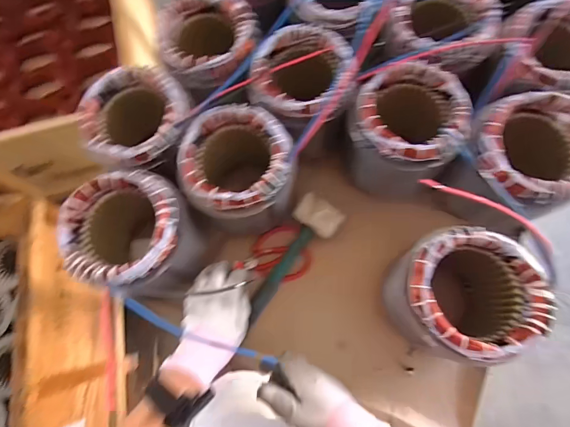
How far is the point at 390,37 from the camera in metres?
0.47

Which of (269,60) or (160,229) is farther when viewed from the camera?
(269,60)

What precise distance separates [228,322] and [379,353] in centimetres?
24.8

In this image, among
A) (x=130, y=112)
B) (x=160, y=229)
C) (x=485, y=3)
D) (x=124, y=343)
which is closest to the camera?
(x=160, y=229)

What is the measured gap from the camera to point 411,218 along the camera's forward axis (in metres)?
0.54

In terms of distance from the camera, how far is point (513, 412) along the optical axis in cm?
113.6

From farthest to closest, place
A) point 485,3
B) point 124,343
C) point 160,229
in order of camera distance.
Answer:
1. point 124,343
2. point 485,3
3. point 160,229

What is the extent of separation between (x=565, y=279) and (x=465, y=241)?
55.22 inches

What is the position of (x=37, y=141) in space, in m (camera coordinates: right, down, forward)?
(-0.806, -0.234, 1.107)

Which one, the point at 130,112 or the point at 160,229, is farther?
the point at 130,112

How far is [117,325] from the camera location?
1.04 meters

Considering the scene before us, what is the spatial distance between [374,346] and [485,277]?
0.19 meters

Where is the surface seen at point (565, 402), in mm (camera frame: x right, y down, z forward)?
(964, 650, 1170)

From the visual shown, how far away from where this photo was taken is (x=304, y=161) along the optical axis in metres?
0.55

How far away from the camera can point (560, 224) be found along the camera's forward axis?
4.664 ft

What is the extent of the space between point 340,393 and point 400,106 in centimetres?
38.8

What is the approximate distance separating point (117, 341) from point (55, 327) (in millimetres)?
258

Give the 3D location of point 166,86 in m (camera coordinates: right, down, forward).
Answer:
(-0.162, -0.174, 0.467)

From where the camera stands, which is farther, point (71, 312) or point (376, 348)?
point (71, 312)

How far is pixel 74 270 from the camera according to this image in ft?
1.28

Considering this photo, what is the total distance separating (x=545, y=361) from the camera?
116.6cm

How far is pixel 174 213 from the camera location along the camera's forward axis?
42.0cm

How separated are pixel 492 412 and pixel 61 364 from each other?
129.8 cm
